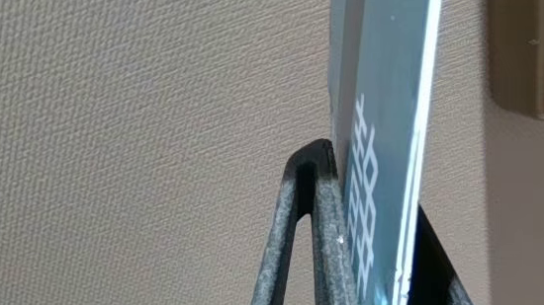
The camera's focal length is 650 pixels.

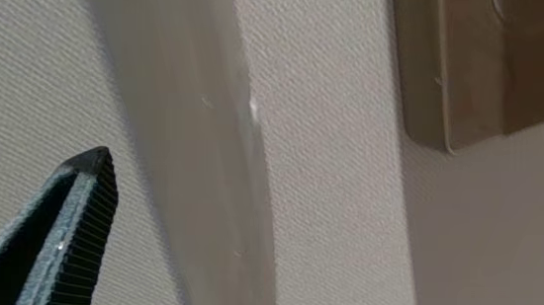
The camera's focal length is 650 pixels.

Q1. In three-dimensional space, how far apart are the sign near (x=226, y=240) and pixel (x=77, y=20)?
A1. 8.7 centimeters

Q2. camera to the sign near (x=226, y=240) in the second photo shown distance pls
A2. 21.9 centimeters

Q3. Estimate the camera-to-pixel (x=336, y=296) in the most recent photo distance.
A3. 25.3 centimeters

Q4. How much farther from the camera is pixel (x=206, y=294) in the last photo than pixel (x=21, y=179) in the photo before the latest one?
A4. 4.2 centimeters

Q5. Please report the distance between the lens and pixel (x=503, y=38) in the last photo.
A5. 18.4 centimeters

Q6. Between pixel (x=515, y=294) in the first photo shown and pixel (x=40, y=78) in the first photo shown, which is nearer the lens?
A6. pixel (x=40, y=78) in the first photo shown

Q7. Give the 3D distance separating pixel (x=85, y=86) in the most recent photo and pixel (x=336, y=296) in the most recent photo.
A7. 12.9 centimeters

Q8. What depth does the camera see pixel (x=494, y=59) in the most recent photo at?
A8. 18.7 centimeters

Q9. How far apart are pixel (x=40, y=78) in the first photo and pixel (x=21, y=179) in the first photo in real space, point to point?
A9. 3.3 centimeters

